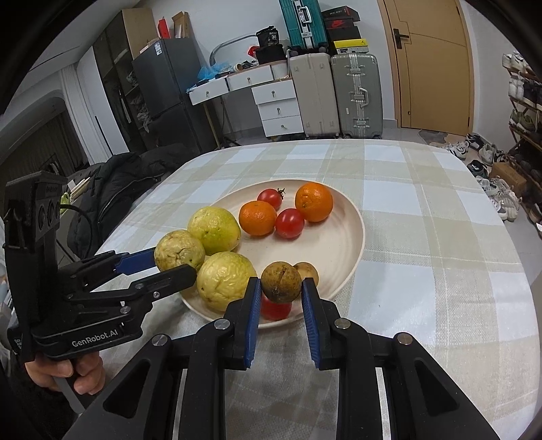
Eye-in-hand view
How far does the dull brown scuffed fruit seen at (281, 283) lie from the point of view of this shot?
0.11 metres
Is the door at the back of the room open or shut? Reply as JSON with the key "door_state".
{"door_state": "shut"}
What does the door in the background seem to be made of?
The door looks like it is made of light brown wood.
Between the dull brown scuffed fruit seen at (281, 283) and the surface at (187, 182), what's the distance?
0.40 metres
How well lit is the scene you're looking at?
The scene is brightly and fairly evenly lit, with the table and fruit clearly visible.
